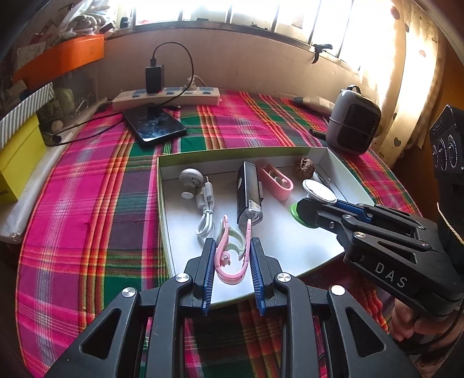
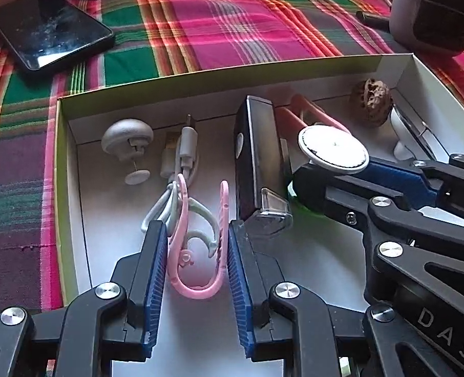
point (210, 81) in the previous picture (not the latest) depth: 0.455 m
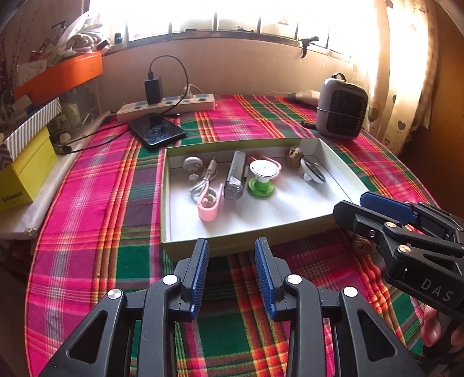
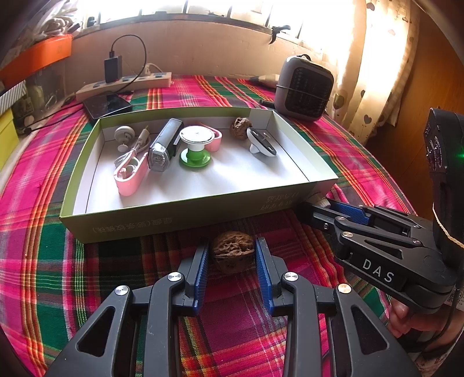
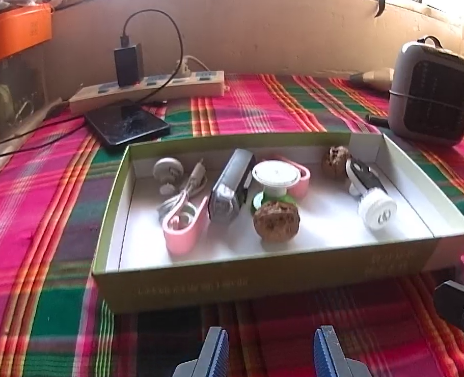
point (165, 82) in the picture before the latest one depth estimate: 0.329 m
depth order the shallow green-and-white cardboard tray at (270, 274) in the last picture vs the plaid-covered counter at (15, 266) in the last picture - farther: The plaid-covered counter
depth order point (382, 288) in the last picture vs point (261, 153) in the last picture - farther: Point (261, 153) in the last picture
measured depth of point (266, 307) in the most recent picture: 0.166 m
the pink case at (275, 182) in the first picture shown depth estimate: 0.194 m
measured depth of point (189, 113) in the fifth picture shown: 0.412 m
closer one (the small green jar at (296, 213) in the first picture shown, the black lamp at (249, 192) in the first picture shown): The small green jar
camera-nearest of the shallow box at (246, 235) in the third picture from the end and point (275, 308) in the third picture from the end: Point (275, 308) in the third picture from the end
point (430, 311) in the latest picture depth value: 0.156 m
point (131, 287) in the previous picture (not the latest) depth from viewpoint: 0.095 m
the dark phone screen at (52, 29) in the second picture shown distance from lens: 0.203 m
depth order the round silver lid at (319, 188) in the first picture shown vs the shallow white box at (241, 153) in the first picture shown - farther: The shallow white box
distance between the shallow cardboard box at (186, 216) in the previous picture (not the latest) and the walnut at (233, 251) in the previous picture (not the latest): 0.039 m
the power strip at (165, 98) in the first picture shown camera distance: 0.323 m
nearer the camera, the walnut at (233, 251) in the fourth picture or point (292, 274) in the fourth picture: Point (292, 274) in the fourth picture
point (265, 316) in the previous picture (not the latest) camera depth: 0.100 m
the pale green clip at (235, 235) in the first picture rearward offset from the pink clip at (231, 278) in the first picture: 0.025 m
